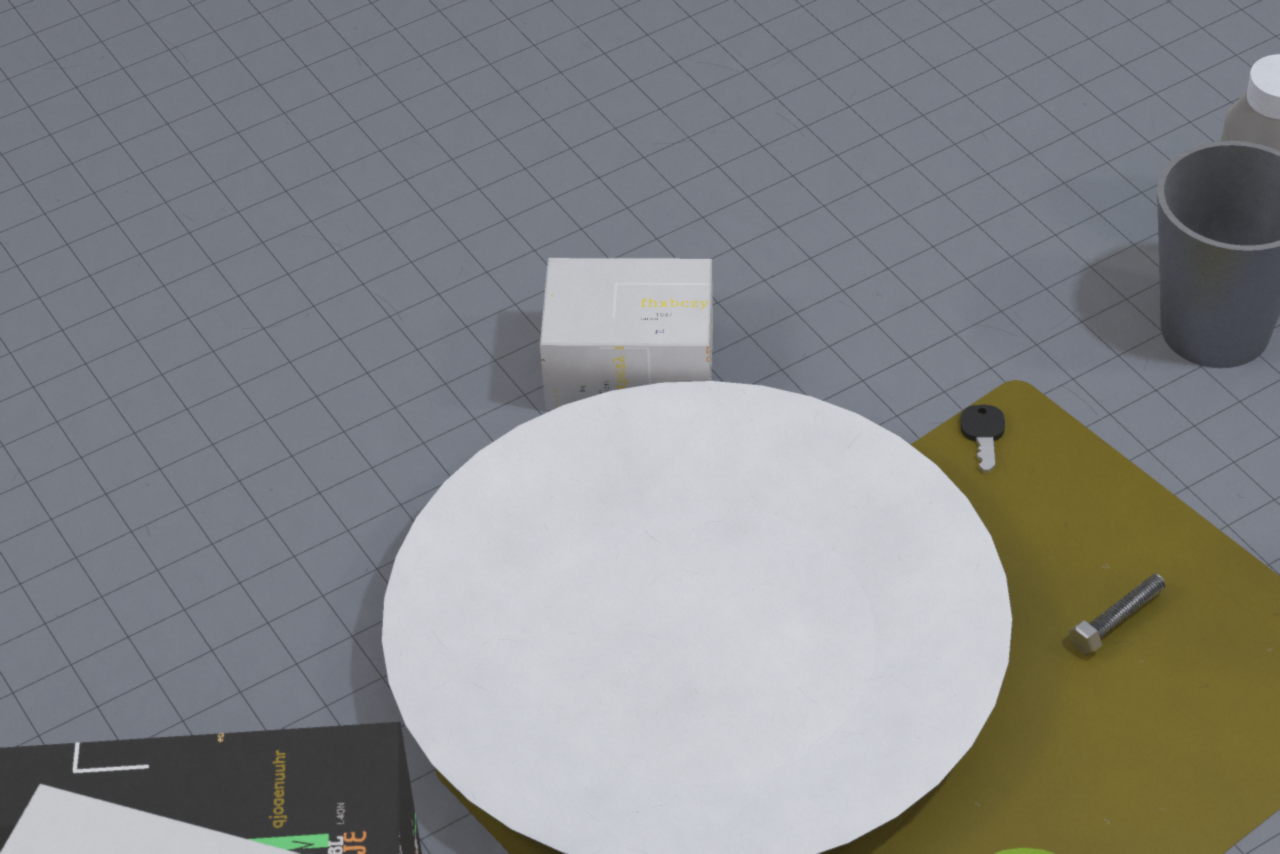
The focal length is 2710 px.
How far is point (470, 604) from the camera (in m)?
1.134
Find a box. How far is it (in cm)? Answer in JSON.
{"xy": [624, 325], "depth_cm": 119.7}
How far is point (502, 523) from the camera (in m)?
1.161
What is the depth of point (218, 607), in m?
1.152
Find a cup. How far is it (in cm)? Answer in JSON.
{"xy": [1212, 277], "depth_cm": 117.8}
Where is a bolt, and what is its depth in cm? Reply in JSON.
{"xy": [1114, 615], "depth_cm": 112.1}
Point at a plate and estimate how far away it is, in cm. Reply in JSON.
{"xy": [696, 624], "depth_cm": 113.1}
